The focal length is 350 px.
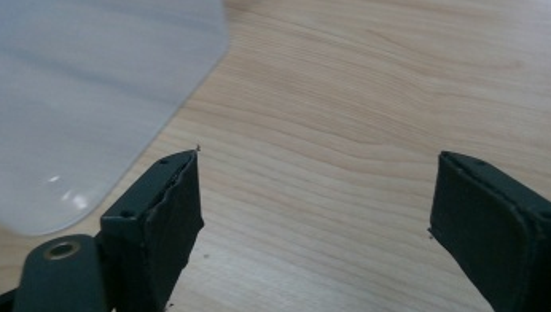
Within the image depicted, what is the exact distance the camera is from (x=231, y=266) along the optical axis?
0.15 meters

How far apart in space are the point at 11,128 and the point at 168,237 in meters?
0.18

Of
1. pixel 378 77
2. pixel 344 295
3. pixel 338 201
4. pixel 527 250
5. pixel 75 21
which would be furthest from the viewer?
pixel 75 21

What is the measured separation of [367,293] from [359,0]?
21.6 cm

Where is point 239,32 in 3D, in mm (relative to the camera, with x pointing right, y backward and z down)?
(-25, -247, -88)

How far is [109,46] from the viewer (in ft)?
0.80

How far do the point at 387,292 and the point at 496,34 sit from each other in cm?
19.2

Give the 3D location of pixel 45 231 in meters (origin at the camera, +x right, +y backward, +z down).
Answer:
(-0.106, -0.163, 0.035)

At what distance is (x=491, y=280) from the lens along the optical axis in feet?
0.25

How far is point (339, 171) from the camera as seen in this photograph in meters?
0.17

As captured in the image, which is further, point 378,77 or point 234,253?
point 378,77

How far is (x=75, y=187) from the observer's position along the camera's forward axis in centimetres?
17.7

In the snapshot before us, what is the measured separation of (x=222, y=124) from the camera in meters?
0.20

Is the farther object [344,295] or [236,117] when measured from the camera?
[236,117]

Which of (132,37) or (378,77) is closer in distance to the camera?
(378,77)

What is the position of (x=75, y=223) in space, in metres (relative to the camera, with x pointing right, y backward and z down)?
(-0.094, -0.165, 0.032)

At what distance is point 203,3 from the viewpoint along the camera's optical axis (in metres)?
0.27

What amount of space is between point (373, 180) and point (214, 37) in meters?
0.15

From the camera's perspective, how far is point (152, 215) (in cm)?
6.9

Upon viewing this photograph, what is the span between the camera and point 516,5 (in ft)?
0.79

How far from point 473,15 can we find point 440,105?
3.90 inches

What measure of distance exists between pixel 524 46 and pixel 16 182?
0.31m

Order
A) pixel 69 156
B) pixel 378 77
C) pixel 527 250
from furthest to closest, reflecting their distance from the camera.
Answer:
pixel 378 77 → pixel 69 156 → pixel 527 250
